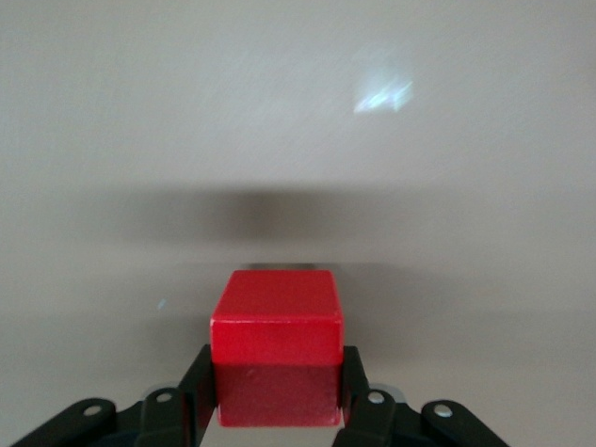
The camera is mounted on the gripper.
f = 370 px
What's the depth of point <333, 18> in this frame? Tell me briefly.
Roughly 6.9 inches from the viewpoint.

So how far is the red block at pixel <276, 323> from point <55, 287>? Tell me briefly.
It's about 5.5 inches.

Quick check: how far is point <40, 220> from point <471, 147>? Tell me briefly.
That's roughly 9.0 inches.

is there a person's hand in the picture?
no, there's no hand in view.

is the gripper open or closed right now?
closed around an object

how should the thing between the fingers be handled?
grip it firmly by its flat sides

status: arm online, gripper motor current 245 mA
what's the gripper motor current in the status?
the gripper motor current is 245 mA.

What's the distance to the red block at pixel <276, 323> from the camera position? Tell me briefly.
About 5.3 inches.

